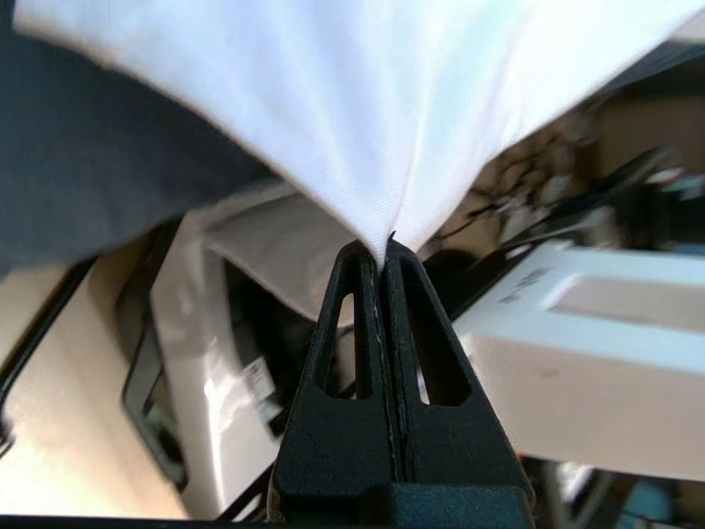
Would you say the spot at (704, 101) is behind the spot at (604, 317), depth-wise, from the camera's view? Yep.
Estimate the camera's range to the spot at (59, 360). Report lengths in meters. Somewhere near 0.686 m.
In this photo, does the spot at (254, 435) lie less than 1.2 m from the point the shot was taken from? Yep.
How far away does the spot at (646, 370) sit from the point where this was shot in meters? The camera is 0.304 m from the spot at (646, 370).
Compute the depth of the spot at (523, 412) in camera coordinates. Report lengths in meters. I'd estimate 0.391 m.
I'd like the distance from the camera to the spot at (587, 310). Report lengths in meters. The camera is 0.428 m from the spot at (587, 310).
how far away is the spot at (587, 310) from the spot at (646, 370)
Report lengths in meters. Roughly 0.129 m.
